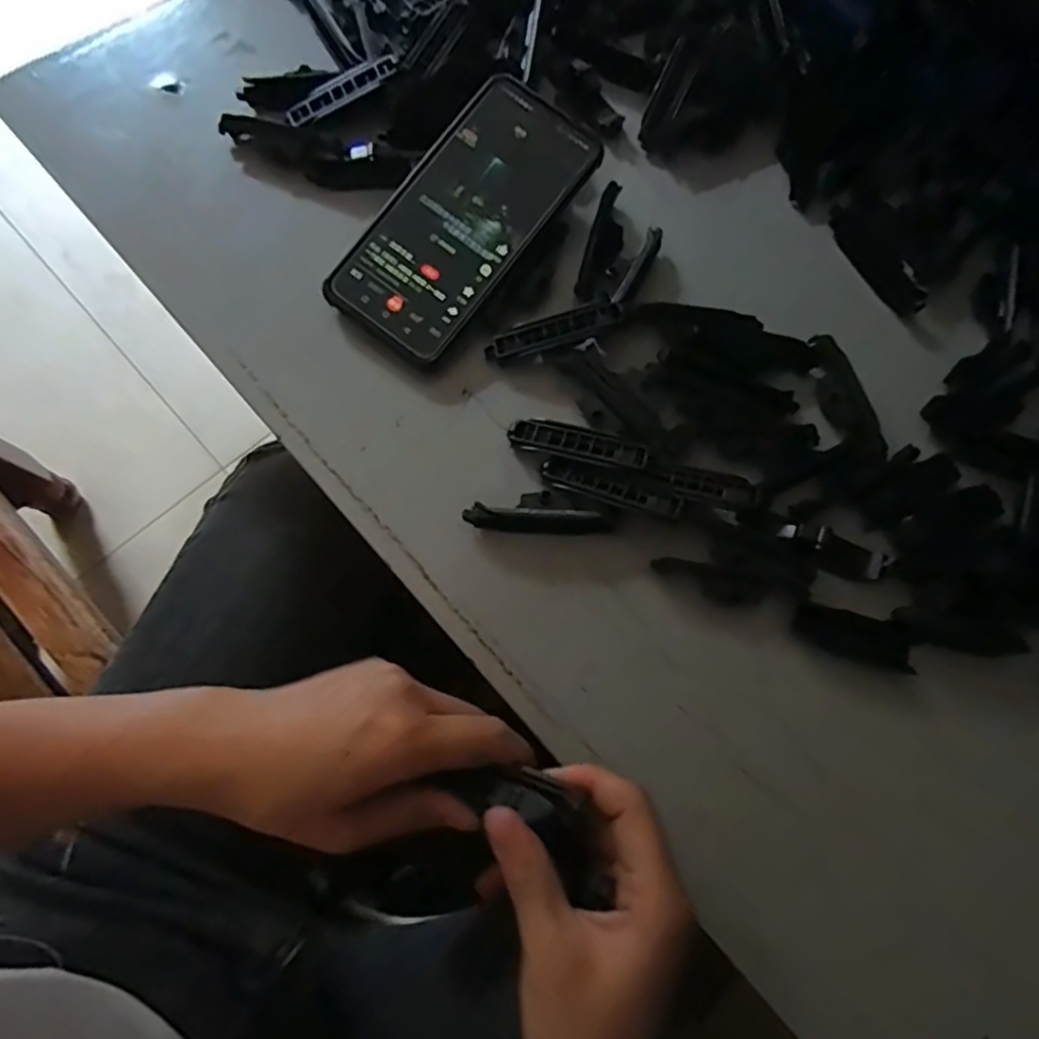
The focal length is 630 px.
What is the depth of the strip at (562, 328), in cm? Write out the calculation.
Opposite edges: (485, 355), (623, 311)
Real span across the line of sight: about 8.2 cm
Apparent span = sqrt((623 - 485)^2 + (355 - 311)^2) = 145 px
Distance from the camera = focal length * real span / apparent span = 630 * 8.2 / 145 = 35.6 cm
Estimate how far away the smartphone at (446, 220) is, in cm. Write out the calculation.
Opposite edges: (553, 106), (368, 331)
Real span across the line of sight: about 16.7 cm
Apparent span = sqrt((553 - 368)^2 + (331 - 106)^2) = 291 px
Distance from the camera = focal length * real span / apparent span = 630 * 16.7 / 291 = 36.2 cm
